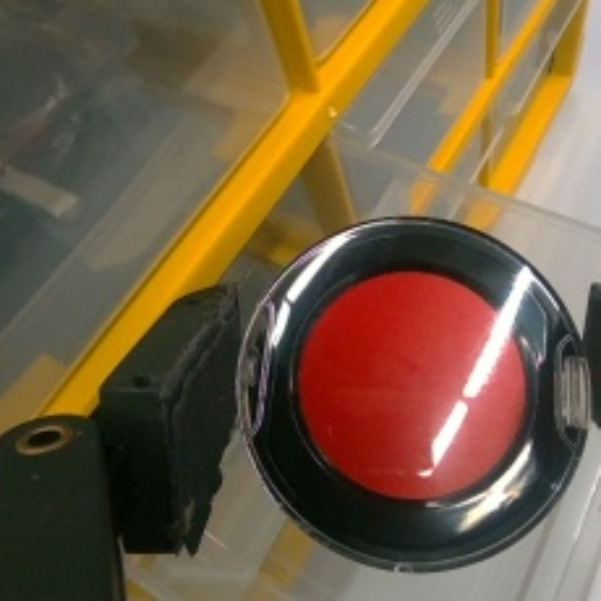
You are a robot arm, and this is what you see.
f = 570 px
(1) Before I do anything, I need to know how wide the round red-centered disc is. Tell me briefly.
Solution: About 3.3cm across.
